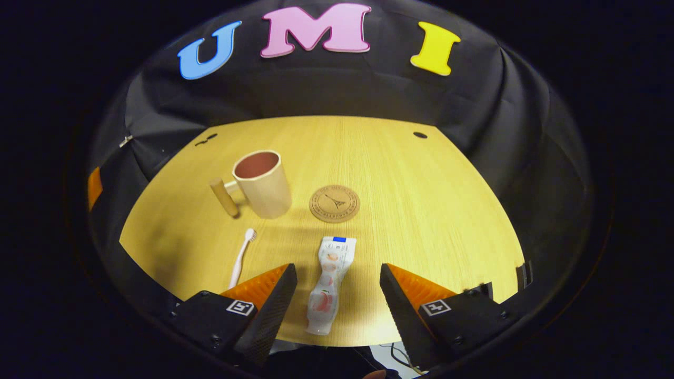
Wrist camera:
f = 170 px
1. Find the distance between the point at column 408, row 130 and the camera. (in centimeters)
58.5 cm.
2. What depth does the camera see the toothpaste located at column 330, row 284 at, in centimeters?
17.3 cm.
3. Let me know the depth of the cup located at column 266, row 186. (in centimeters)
22.4 cm.
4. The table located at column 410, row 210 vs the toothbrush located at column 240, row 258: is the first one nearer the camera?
No.
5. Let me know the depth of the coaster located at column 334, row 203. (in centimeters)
31.1 cm.
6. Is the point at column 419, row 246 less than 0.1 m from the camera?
No.
